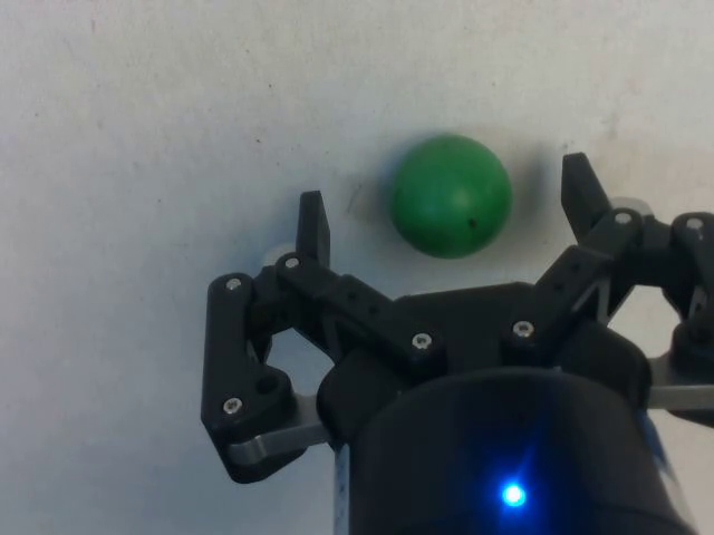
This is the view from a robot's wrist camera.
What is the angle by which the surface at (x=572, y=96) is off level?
0 deg

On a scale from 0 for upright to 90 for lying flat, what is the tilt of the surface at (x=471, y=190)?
55 deg

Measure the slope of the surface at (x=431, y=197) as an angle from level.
36 deg

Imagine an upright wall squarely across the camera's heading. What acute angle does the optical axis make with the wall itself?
37 deg

